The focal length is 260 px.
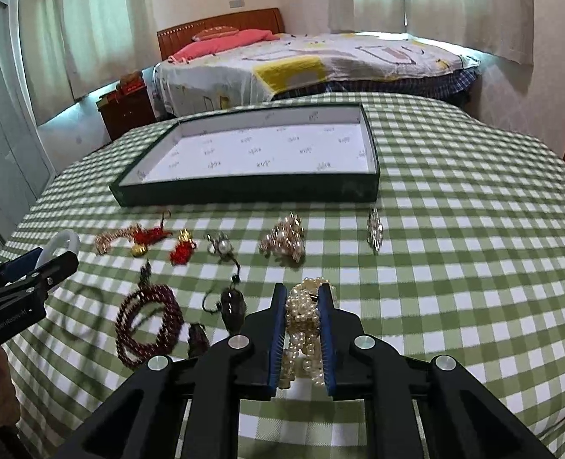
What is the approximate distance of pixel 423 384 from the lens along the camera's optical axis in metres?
0.06

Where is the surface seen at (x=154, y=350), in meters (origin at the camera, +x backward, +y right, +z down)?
(-0.161, -0.095, 0.087)

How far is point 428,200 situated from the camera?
9.45 inches

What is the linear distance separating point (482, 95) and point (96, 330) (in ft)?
6.39

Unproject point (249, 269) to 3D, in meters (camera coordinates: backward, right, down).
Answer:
(-0.213, -0.027, 0.032)

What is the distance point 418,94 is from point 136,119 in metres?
2.12

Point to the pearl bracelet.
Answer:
[302, 327]

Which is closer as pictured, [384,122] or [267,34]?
[384,122]

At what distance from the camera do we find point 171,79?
142.1cm

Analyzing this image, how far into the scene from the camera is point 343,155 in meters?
0.32

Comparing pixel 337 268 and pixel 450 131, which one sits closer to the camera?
pixel 337 268

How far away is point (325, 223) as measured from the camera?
239mm

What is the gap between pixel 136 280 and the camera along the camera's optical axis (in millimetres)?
221

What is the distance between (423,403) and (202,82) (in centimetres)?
113.5

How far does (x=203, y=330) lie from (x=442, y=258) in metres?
0.20

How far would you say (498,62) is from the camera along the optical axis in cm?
90.7

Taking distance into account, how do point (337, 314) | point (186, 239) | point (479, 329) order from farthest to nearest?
point (186, 239), point (479, 329), point (337, 314)

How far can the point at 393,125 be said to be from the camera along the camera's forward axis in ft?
1.24
